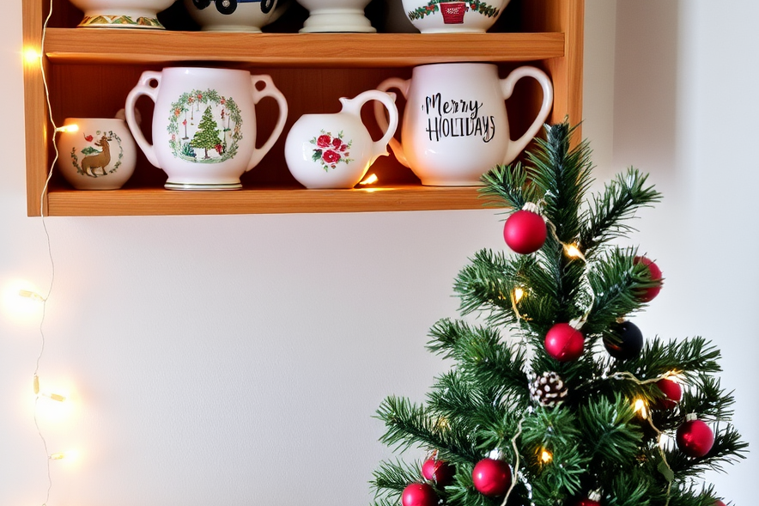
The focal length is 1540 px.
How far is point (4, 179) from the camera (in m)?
1.246
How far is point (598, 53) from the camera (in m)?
1.323
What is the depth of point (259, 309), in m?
1.303
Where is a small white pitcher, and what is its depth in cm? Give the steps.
Position in the image: (337, 143)
Edge pixels: (292, 173), (395, 106)
Size in pixels = √((395 - 292)² + (173 - 106)²) = 123 px
Real size ≈ 9.2 cm
Depth = focal length × real size / size in pixels = 1540 × 9.2 / 123 = 115.2 cm
